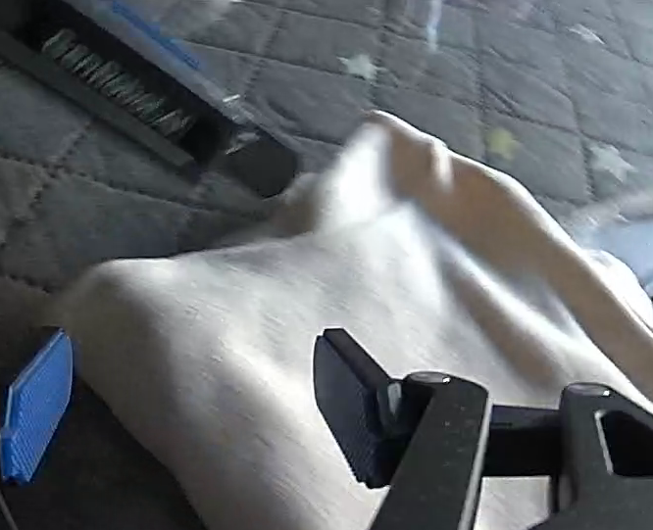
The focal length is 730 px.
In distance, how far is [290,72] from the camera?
334 mm

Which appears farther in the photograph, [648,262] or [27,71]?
[648,262]

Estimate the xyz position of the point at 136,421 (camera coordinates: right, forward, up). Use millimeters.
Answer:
(-49, 185, -42)

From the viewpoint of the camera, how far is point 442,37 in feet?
1.281

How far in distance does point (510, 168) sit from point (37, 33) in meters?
0.236

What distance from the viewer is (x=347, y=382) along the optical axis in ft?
0.367

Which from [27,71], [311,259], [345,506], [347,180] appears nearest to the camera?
[27,71]

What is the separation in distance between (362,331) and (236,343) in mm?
39

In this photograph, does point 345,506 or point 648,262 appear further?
point 648,262

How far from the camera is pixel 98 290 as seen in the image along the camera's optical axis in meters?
0.195

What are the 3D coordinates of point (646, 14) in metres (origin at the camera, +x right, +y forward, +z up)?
(0.251, 0.494, 0.178)

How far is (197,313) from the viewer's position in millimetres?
192

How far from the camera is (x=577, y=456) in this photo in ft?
0.263

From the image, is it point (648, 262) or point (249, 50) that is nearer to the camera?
point (648, 262)

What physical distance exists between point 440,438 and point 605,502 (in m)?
0.023

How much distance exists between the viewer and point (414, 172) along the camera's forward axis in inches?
10.17

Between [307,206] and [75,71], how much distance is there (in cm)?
11.5

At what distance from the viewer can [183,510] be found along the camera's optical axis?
0.600ft

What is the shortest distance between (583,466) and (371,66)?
0.983ft

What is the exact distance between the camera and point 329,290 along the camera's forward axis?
21.3cm

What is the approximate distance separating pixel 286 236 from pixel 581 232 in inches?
5.53

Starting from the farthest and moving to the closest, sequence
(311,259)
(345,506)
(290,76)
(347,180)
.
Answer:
1. (290,76)
2. (347,180)
3. (311,259)
4. (345,506)

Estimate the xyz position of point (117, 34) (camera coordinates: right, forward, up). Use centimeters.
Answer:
(-4.0, 13.2, 4.5)
